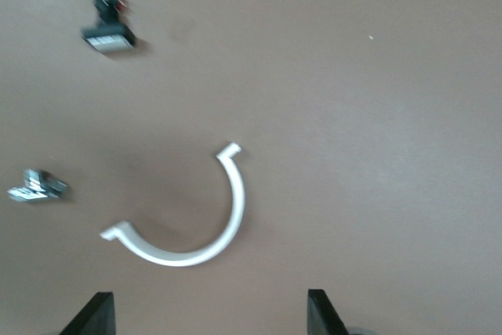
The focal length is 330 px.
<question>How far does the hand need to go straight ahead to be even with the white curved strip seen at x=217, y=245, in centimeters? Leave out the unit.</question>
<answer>22.1</answer>
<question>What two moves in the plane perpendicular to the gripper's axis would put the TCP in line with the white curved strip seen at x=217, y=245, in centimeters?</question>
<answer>left: 0.8, down: 4.1</answer>
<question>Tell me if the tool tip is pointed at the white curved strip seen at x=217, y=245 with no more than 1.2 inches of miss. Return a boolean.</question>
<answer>False</answer>
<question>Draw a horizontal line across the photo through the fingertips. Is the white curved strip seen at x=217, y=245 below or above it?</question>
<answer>Above</answer>
